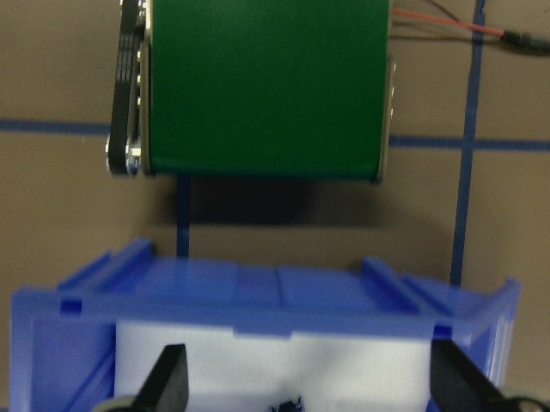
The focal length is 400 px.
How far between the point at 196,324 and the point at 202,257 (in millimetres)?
139

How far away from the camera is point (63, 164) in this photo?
322 millimetres

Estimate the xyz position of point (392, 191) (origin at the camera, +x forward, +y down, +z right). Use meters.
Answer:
(0.341, -0.012, 0.099)

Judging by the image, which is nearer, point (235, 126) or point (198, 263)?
point (235, 126)

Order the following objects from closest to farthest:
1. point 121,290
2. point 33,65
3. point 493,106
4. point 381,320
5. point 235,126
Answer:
point 381,320 < point 121,290 < point 235,126 < point 33,65 < point 493,106

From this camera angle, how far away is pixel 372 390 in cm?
33.0

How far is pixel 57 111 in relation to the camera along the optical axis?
318 millimetres

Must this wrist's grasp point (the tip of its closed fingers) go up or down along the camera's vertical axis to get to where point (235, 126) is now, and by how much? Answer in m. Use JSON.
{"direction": "up", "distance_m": 0.109}

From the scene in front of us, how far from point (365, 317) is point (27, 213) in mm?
281

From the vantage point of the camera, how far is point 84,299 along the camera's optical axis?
0.195 metres

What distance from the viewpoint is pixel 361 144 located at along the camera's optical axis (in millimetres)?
264

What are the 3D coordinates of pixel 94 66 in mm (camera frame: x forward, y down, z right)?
(316, -111, -145)

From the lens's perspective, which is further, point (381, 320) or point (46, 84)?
point (46, 84)

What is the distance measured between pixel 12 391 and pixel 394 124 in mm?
314

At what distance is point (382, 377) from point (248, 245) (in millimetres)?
155

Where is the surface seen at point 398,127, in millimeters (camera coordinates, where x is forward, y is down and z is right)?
(336, -66, 102)

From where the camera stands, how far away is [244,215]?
0.334 meters

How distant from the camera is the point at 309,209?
337 millimetres

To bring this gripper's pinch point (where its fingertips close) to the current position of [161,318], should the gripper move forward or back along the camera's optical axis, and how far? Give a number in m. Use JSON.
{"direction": "forward", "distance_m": 0.038}

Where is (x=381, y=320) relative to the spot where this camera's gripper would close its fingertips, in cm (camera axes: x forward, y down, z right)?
(4.5, 0.1, 4.2)

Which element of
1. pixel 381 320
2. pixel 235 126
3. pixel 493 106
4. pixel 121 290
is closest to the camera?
pixel 381 320

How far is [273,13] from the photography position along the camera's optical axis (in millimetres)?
252

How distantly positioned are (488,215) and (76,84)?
36.1 cm

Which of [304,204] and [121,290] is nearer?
[121,290]

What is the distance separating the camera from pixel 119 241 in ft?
1.090

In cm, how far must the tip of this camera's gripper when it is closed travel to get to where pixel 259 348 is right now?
17.3

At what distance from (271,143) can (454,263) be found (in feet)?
0.675
